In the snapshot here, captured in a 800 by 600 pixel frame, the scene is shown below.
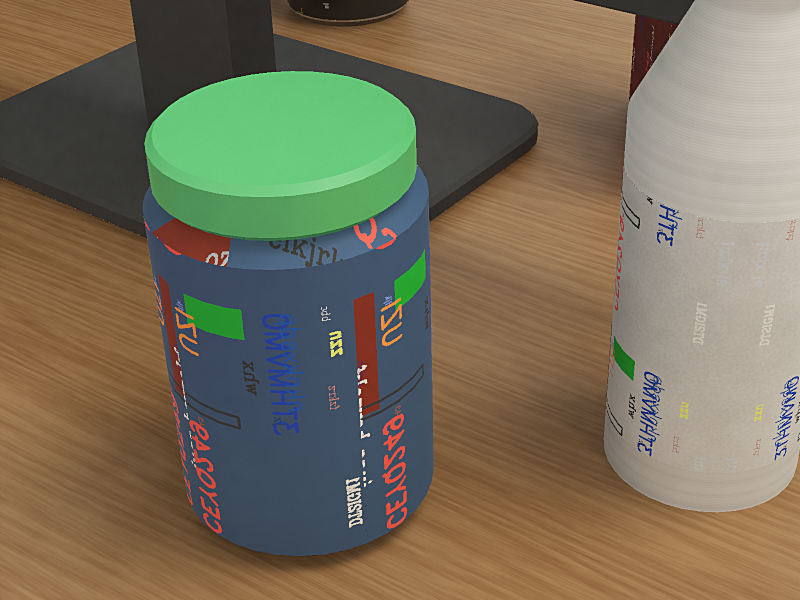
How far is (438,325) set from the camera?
46.6 centimetres

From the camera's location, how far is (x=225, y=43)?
20.49 inches

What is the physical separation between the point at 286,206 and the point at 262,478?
0.082 meters

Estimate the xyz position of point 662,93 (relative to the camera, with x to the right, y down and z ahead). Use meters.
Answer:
(0.066, -0.052, 0.333)

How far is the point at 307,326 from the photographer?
1.061 feet

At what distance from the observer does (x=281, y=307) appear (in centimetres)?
32.0

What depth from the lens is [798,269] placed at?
0.341m

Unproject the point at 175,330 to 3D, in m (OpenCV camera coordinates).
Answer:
(-0.057, 0.008, 0.340)

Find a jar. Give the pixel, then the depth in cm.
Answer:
(294, 307), 32.0 cm

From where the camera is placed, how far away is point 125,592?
1.194 feet

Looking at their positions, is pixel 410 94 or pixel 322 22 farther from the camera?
pixel 322 22

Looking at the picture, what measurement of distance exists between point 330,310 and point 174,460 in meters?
0.112

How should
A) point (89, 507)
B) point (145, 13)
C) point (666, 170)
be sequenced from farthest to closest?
point (145, 13), point (89, 507), point (666, 170)

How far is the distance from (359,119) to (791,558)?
0.170 metres

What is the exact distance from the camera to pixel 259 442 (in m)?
0.344

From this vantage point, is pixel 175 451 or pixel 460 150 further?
pixel 460 150

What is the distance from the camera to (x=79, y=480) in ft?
1.323

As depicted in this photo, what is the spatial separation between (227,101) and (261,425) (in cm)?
8.4
